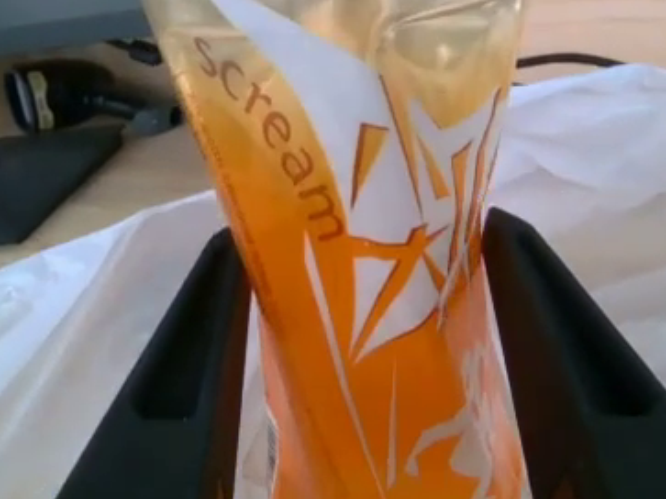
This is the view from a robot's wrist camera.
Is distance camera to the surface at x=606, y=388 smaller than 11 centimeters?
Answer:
yes
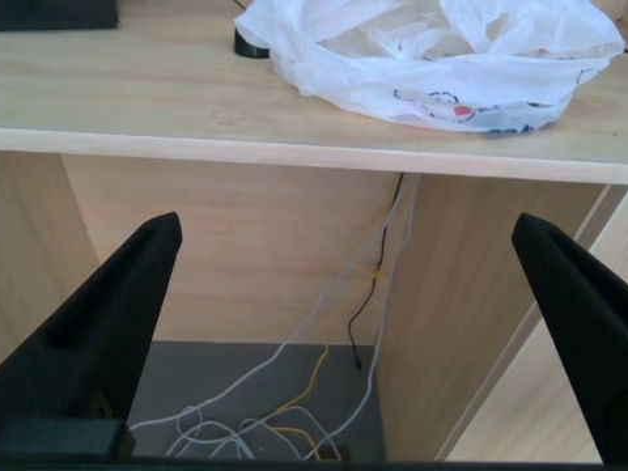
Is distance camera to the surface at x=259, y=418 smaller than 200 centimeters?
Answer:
yes
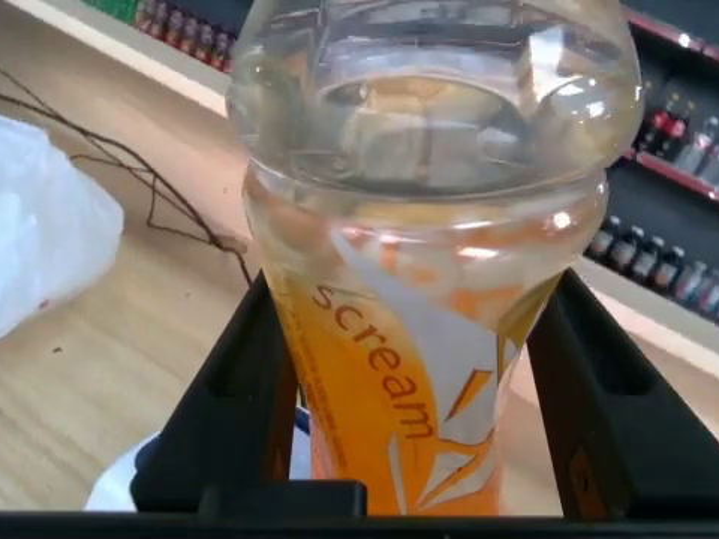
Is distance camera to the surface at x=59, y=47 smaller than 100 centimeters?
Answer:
yes
